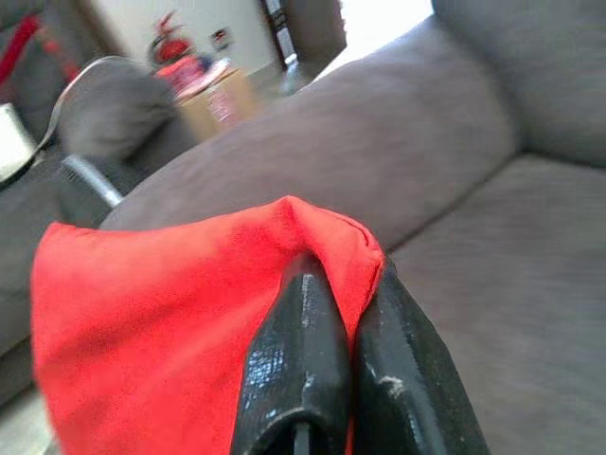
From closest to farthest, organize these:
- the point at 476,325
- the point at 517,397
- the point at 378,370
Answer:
the point at 378,370 → the point at 517,397 → the point at 476,325

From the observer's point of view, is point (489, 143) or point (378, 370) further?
point (489, 143)

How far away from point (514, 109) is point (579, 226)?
195mm

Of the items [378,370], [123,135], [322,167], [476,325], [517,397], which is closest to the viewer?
[378,370]

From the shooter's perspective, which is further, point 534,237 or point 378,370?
point 534,237

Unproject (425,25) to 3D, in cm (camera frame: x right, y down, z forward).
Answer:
(16.4, -25.8, 50.7)

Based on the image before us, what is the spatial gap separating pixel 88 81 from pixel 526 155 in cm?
101.7

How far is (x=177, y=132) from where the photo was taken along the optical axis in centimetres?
91.0

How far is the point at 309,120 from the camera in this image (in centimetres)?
43.4

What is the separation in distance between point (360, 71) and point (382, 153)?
12.1 cm

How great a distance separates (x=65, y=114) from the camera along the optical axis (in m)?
0.975

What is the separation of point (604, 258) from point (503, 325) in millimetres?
104

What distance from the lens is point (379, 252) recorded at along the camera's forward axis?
7.1 centimetres

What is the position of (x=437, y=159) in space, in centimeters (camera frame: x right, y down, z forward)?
(15.6, -7.0, 44.1)

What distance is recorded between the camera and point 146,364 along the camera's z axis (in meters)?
0.129

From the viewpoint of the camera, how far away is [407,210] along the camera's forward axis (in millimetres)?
430

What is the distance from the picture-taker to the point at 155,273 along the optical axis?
0.125 m

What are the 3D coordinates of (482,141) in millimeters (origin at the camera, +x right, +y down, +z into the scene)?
(218, -95, 463)

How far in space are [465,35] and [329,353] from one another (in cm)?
54.0

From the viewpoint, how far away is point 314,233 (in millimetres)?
80

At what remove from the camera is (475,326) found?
1.036 ft
